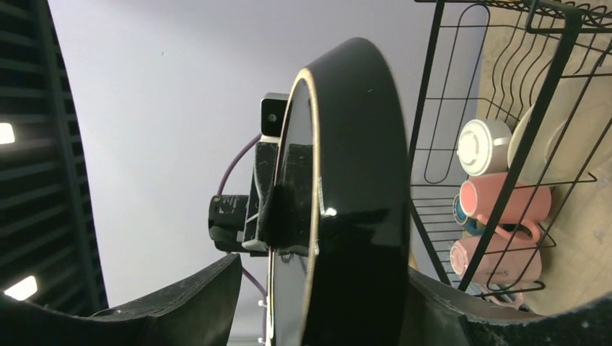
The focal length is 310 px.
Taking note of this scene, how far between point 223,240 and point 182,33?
523 mm

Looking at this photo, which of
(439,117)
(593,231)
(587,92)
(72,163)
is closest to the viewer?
(587,92)

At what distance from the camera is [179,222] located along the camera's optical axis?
0.799m

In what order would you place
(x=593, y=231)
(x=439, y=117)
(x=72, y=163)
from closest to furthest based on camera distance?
(x=593, y=231)
(x=439, y=117)
(x=72, y=163)

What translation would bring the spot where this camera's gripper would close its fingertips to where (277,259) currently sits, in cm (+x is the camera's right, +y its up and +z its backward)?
(-2.5, -3.0, -10.3)

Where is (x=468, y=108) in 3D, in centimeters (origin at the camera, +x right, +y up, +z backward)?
(35.9, 15.7, -71.1)

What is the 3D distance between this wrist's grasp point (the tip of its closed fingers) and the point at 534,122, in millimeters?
301

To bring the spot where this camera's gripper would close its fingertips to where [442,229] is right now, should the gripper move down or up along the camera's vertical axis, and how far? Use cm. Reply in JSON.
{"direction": "down", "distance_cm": 9.4}

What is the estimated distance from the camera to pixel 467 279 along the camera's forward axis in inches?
18.03

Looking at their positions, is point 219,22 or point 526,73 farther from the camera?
point 219,22

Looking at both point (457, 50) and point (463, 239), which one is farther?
point (457, 50)

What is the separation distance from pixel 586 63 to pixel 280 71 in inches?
20.81

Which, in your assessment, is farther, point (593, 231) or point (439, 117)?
point (439, 117)

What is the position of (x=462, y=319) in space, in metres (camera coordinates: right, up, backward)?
(0.031, -0.029, -0.063)

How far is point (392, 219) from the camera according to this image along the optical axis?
0.288ft

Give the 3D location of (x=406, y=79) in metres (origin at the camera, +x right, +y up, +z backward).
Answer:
(0.215, 0.220, -0.705)

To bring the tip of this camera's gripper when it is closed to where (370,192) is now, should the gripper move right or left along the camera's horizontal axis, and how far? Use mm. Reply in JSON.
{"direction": "right", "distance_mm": 19}

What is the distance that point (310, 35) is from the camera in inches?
26.62

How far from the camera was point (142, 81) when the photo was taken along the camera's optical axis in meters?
0.700

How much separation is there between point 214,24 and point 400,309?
722 millimetres

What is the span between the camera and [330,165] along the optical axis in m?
0.093

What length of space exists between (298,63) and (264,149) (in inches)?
17.89

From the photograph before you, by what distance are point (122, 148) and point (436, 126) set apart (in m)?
0.743

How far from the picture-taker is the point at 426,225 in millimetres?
772

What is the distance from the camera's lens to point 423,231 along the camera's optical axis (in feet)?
2.083

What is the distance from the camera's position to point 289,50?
2.247 ft

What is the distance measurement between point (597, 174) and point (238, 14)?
68.2 centimetres
